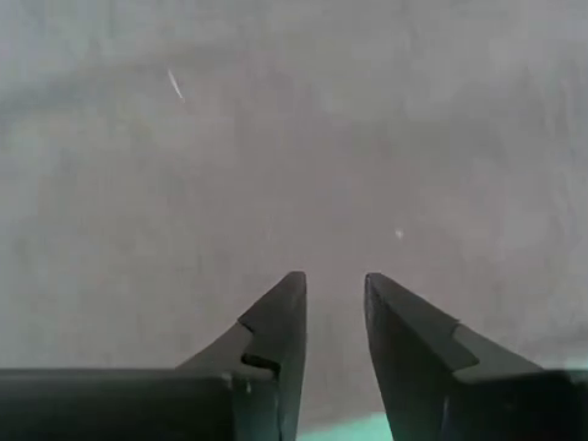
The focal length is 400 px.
depth reading for point (218, 134) ... 0.174 m
depth at point (508, 110) ... 0.178 m
true distance point (145, 335) to point (382, 424) ... 0.094 m
point (332, 368) camera range ... 0.148 m
distance from camera to point (145, 335) ... 0.151 m
sensor-to-point (382, 424) distance ... 0.143 m
